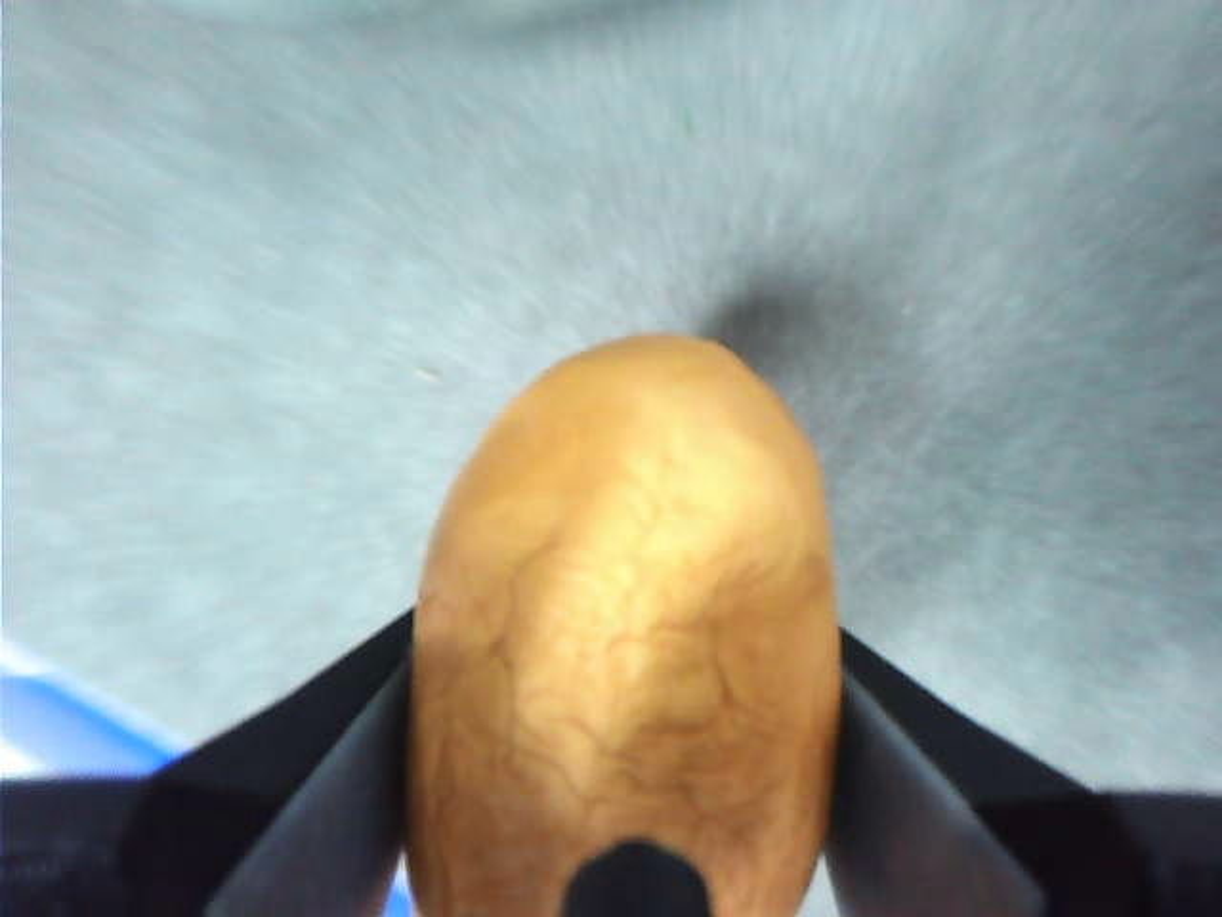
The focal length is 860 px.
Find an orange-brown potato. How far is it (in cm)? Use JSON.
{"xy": [625, 677], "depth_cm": 7.8}
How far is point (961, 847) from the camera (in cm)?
8.0
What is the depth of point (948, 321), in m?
0.166
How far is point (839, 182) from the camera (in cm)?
16.6
